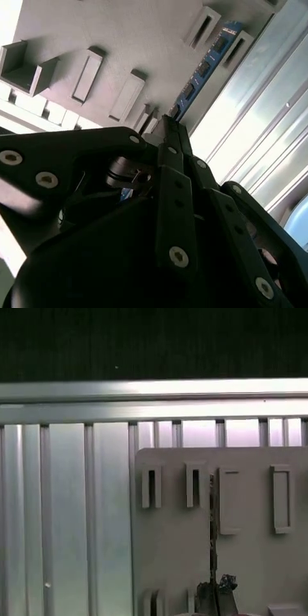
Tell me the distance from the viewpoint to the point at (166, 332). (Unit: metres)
1.072 m

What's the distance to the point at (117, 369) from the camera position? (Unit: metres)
1.086 m

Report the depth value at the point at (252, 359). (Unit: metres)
1.057 m

